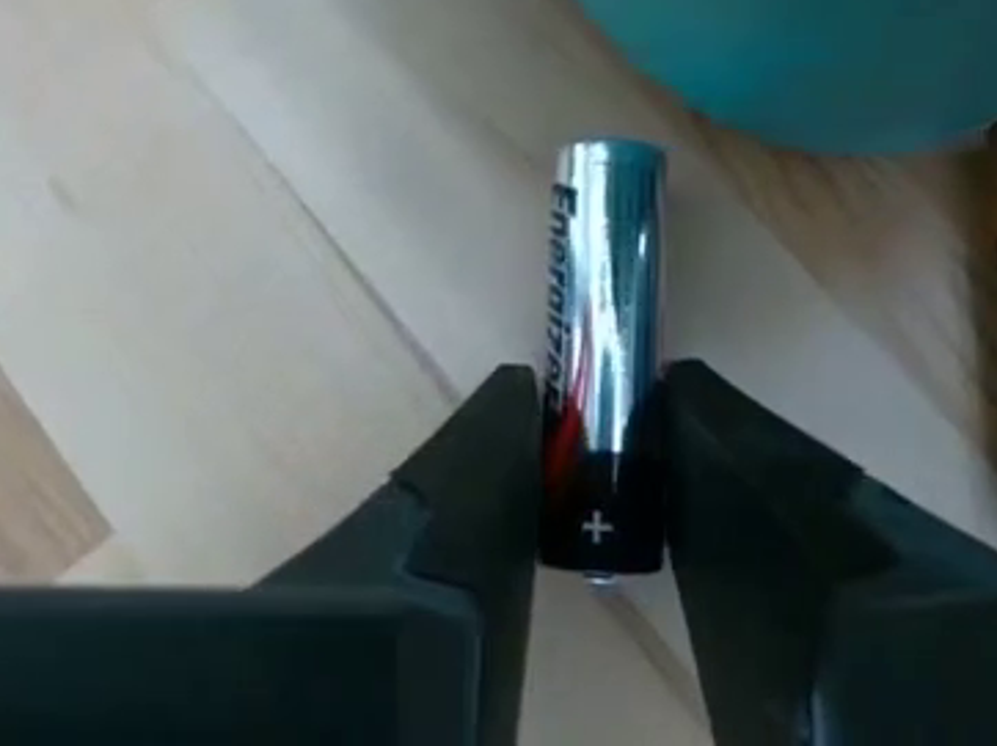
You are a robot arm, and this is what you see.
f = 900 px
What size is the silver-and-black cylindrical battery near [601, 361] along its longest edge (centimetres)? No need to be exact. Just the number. 4
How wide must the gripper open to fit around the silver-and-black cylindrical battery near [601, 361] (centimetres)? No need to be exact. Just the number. 1
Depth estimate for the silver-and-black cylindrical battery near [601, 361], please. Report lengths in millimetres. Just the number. 90
